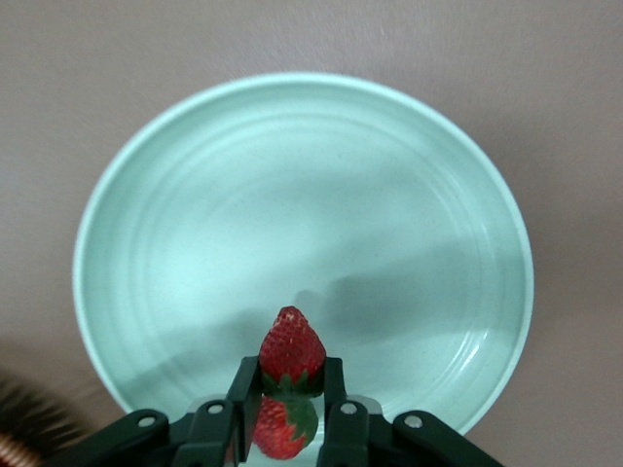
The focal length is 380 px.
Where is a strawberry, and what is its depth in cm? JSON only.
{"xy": [291, 352], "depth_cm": 14.7}
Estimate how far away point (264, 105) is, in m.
0.147
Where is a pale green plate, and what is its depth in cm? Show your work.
Pixel: (196, 196)
Edge pixels: (77, 239), (530, 260)
Apparent size = sqrt((530 - 77)^2 + (260 - 239)^2) = 453 px
Real size: about 18.8 cm
Depth = focal length * real size / apparent size = 380 * 18.8 / 453 = 15.8 cm
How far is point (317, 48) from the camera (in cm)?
15.7
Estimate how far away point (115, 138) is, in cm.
17.0
